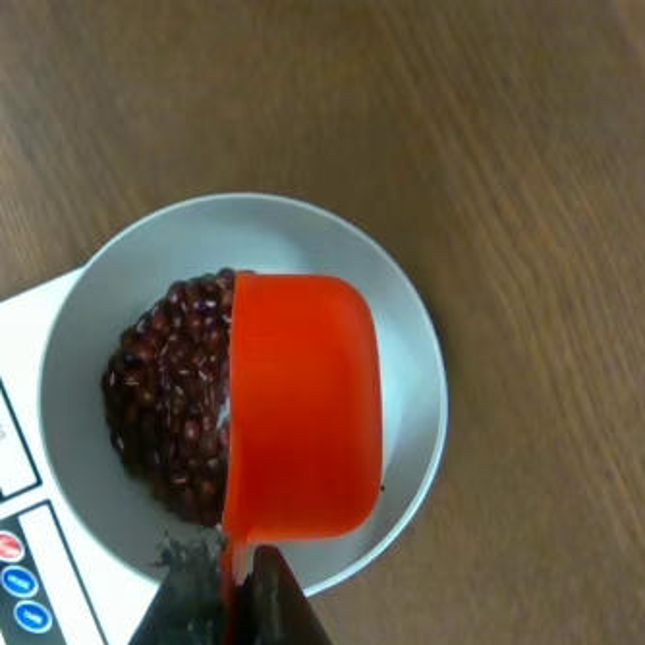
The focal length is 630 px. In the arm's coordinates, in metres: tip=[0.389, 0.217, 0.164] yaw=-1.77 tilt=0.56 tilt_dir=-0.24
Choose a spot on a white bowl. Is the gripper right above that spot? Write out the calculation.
White bowl: pixel (257, 232)
Where the gripper would land: (234, 483)
Error right in the image: about 0.006 m
Error up in the image: about 0.087 m
Image right, in the arm's axes = (cos(yaw), sin(yaw)) = (cos(-1.77), sin(-1.77)) = (-0.198, -0.980)
Image up, in the arm's axes = (-sin(yaw), cos(yaw)) = (0.980, -0.198)
Move = error right * image right + error up * image up = 0.006 * (-0.198, -0.980) + 0.087 * (0.980, -0.198) = (0.084, -0.023) m
Target = tip + move = (0.389, 0.217) + (0.084, -0.023) = (0.473, 0.194) m
Length of the move = sqrt(0.084^2 + (-0.023)^2) = 0.087 m
Lined up (within 0.02 m)? 0.087 >= 0.02, so no
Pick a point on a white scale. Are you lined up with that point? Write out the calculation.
White scale: pixel (39, 601)
Where the gripper would land: (234, 483)
Error right in the image: about -0.076 m
Error up in the image: about -0.044 m
Image right, in the arm's axes = (cos(yaw), sin(yaw)) = (cos(-1.77), sin(-1.77)) = (-0.198, -0.980)
Image up, in the arm's axes = (-sin(yaw), cos(yaw)) = (0.980, -0.198)
Move = error right * image right + error up * image up = -0.076 * (-0.198, -0.980) + (-0.044) * (0.980, -0.198) = (-0.028, 0.083) m
Target = tip + move = (0.389, 0.217) + (-0.028, 0.083) = (0.361, 0.300) m
Length of the move = sqrt((-0.028)^2 + 0.083^2) = 0.088 m
Lined up (within 0.02 m)? 0.088 >= 0.02, so no
